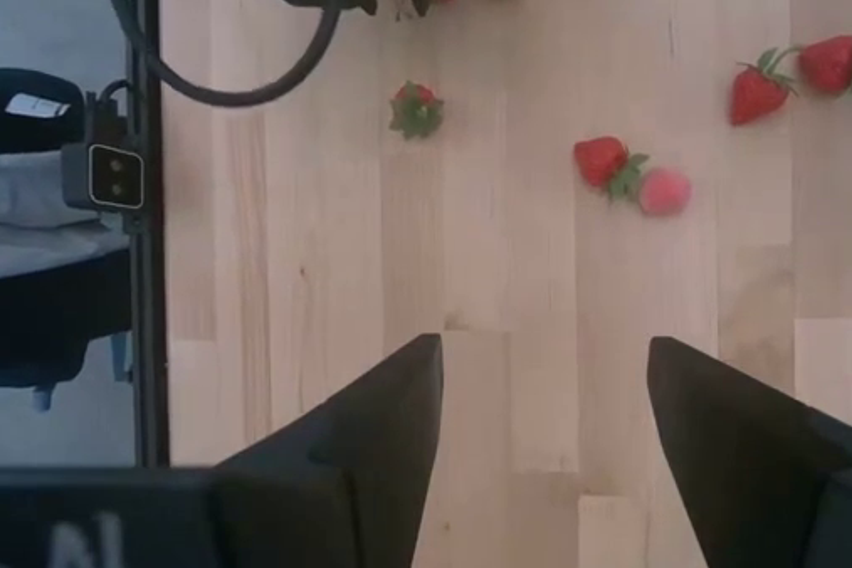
What's the move from fingertips to the leafy strawberry @ <842, 61>, per gripper axis (mm)? Return JSON. Use signs: + is right and up and forward. Answer: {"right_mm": 200, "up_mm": 68, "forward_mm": 257}
